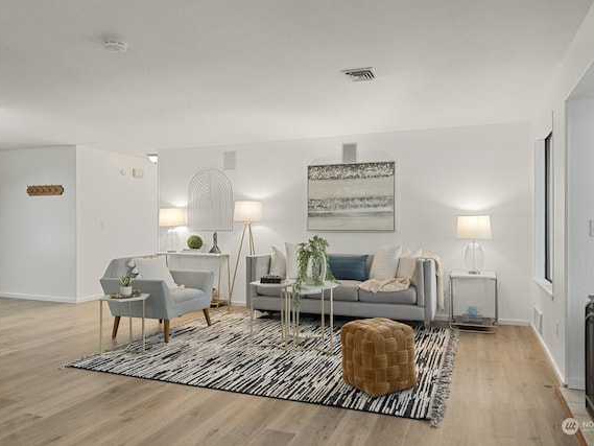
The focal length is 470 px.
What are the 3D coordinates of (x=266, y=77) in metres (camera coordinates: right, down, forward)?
(-0.25, -1.21, 3.89)

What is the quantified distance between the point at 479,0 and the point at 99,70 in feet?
9.26

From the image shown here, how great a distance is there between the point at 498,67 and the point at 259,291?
12.1 feet

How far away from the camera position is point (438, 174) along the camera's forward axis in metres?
5.81

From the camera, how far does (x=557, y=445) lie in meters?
2.45

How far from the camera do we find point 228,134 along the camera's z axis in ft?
20.5

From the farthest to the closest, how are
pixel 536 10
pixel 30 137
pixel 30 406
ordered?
pixel 30 137 → pixel 30 406 → pixel 536 10

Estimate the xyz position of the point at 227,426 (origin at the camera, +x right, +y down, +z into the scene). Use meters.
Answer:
(-0.41, 1.20, 2.77)

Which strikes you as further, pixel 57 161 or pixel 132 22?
pixel 57 161

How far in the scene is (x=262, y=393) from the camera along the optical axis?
329cm

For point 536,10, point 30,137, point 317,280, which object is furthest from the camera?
point 30,137

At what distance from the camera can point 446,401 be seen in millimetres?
3100

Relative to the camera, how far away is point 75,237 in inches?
283

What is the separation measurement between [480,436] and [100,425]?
2206 millimetres

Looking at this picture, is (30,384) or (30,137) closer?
(30,384)

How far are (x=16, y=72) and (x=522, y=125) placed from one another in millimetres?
5179

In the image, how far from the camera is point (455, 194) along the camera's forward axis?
5.73 m

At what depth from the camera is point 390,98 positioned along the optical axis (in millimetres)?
4453

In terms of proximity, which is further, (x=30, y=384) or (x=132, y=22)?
(x=30, y=384)

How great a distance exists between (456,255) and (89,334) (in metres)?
4.34

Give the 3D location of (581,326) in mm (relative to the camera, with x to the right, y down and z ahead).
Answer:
(1919, 696, 3089)

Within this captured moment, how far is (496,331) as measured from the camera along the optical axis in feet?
16.8

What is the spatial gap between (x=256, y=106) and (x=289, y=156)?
1871 millimetres
